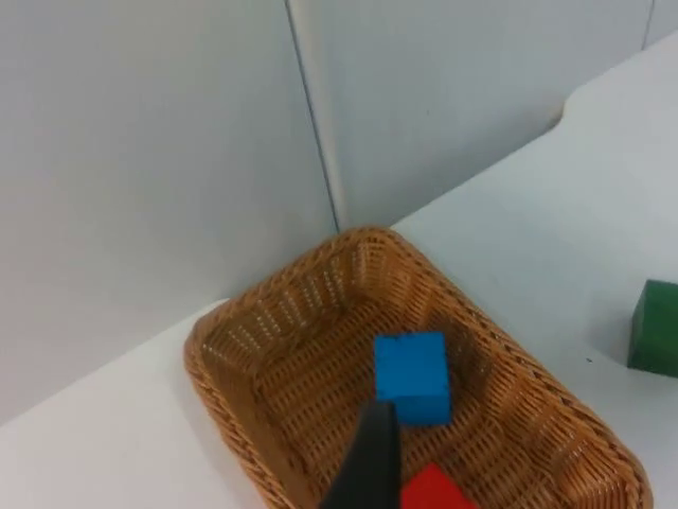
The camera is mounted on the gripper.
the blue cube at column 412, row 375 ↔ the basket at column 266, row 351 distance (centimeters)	14
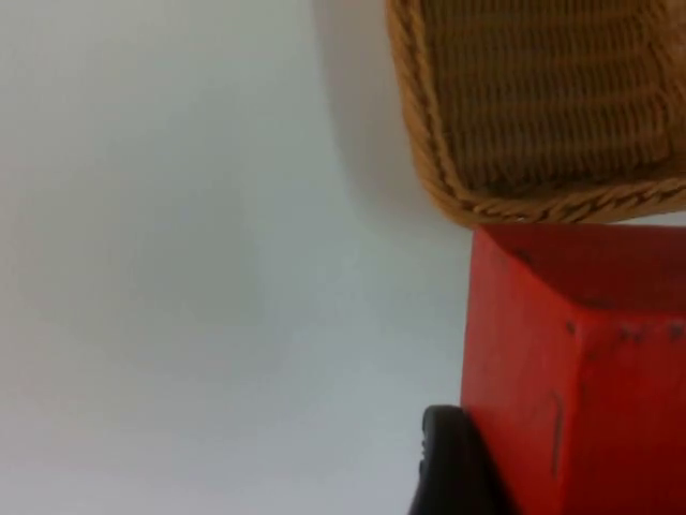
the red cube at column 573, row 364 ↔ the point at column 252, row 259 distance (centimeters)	26
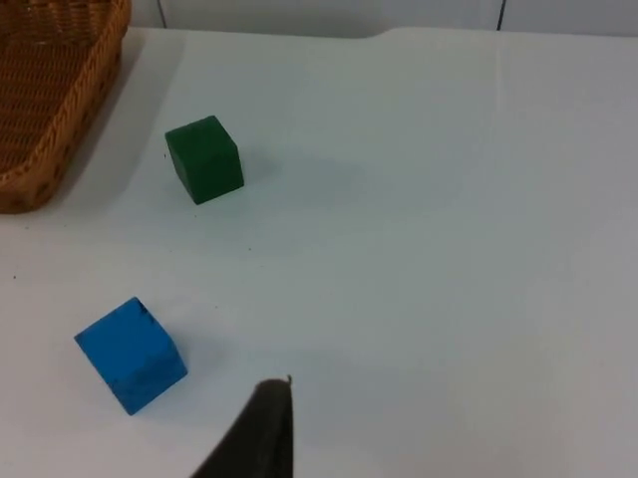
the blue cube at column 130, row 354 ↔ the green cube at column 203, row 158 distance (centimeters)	19
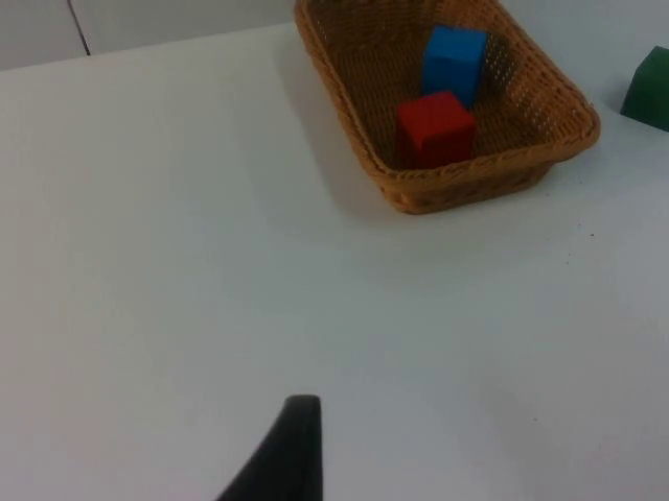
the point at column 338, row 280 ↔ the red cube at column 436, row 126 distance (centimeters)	15
